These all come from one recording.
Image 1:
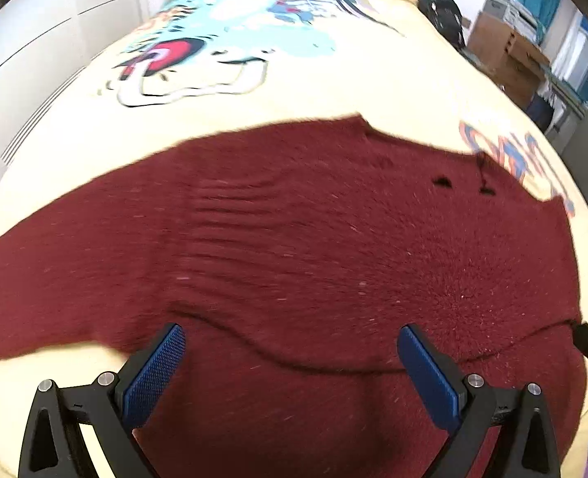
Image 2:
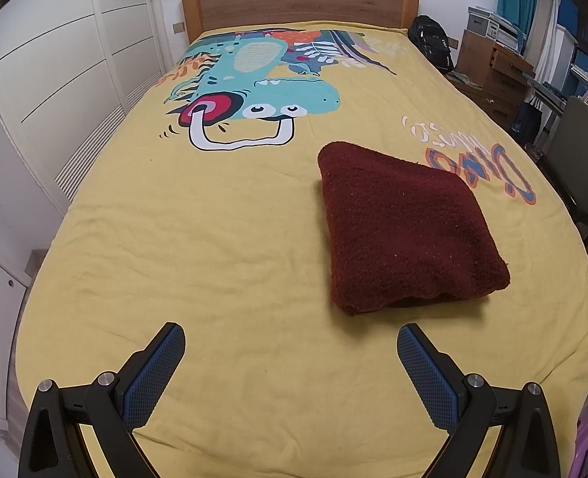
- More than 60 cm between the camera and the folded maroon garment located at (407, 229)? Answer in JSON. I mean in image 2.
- {"answer": false}
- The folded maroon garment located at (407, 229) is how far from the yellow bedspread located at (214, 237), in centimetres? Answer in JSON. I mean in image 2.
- {"answer_cm": 27.0}
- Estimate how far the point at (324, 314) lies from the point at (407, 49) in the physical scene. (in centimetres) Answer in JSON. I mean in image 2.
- {"answer_cm": 155.0}
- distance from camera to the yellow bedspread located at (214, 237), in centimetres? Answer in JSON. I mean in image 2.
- {"answer_cm": 37.2}
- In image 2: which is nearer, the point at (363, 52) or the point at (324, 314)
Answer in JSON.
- {"answer": "point at (324, 314)"}
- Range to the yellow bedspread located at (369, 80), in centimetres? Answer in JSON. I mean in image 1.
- {"answer_cm": 34.1}
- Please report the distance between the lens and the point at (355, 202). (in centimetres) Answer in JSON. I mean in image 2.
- {"answer_cm": 29.6}
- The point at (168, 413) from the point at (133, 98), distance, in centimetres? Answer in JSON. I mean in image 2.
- {"answer_cm": 159.7}
